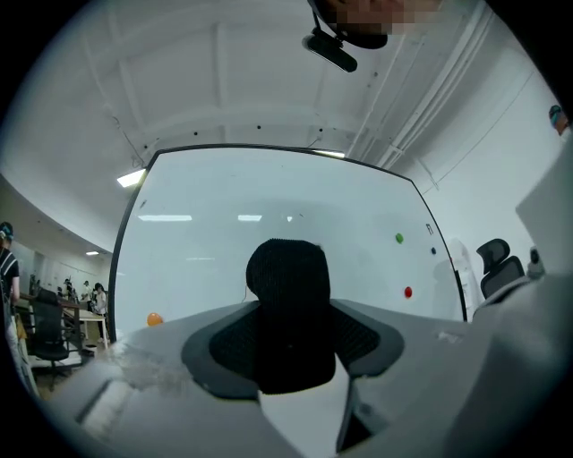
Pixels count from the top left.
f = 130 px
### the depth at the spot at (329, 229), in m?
Roughly 0.303 m

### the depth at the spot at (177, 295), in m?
Roughly 0.174 m

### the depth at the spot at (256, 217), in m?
Roughly 0.272 m

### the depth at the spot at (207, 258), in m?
Roughly 0.214 m

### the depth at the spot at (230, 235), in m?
Roughly 0.243 m

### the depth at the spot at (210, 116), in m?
Roughly 1.538 m

